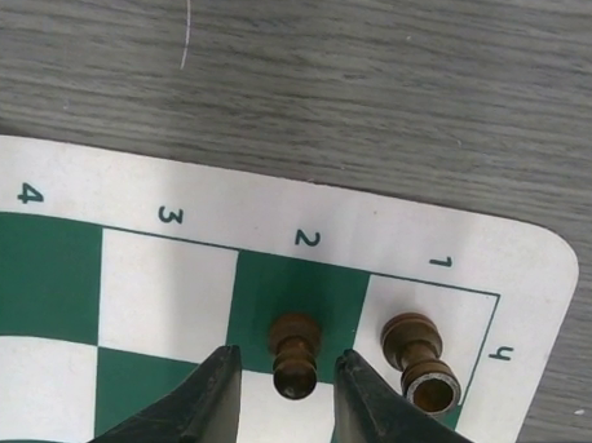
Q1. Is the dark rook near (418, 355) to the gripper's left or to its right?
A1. right

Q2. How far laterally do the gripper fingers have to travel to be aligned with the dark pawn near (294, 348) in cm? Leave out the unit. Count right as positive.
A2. +0.3

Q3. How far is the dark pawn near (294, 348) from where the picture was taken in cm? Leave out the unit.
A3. 14.7

